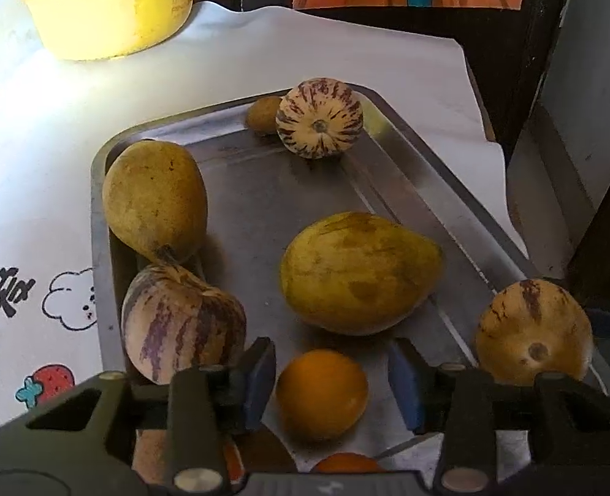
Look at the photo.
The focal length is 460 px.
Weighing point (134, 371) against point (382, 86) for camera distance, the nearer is point (134, 371).
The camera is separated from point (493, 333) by 0.166 m.
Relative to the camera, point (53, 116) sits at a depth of 0.331 m.
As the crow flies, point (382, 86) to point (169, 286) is 0.284 m.
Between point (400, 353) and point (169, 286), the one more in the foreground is point (400, 353).
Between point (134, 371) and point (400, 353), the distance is 0.111 m.
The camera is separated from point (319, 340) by 0.199 m.
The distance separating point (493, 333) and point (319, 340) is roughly 0.075 m.
